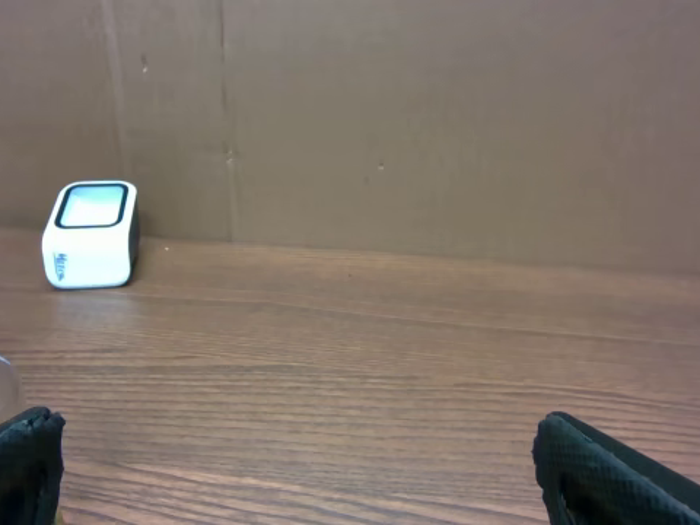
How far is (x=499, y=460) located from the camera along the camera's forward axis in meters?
0.33

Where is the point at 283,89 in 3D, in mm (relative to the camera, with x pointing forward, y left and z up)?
(555, 80, 205)

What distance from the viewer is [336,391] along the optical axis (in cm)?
38.0

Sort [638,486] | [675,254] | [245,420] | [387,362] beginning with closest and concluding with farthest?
[638,486]
[245,420]
[387,362]
[675,254]

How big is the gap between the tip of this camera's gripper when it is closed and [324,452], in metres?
0.25

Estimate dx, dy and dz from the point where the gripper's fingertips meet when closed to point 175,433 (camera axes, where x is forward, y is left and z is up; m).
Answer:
(0.231, 0.115, -0.087)

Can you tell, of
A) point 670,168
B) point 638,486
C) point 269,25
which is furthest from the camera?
point 670,168

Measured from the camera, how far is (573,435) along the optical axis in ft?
0.29

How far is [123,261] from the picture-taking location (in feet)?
1.62

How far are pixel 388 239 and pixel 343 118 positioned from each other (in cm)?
16.7

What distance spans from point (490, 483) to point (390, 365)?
0.13m

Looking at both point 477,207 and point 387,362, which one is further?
point 477,207

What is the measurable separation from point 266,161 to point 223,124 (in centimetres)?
6.8

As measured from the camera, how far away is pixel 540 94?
55.0cm

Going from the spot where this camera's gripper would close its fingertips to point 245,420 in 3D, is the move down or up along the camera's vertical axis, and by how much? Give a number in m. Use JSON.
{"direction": "down", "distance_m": 0.082}

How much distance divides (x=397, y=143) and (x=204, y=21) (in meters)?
0.26

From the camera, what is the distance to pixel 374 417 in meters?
0.36

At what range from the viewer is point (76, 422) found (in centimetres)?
32.6

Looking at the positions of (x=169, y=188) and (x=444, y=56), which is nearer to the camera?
(x=444, y=56)

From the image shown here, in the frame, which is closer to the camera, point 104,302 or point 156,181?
point 104,302

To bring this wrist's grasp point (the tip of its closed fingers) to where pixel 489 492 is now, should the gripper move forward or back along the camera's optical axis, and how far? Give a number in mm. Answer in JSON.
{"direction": "forward", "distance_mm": 212}

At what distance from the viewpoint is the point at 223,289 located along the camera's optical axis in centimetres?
52.0

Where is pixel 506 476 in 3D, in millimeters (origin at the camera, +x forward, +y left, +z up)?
(319, -102, -140)

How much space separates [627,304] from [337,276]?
32.5 cm

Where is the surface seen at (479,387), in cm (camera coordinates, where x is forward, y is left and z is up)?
(40.0, -10.5, -10.3)

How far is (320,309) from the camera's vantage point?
1.622 ft
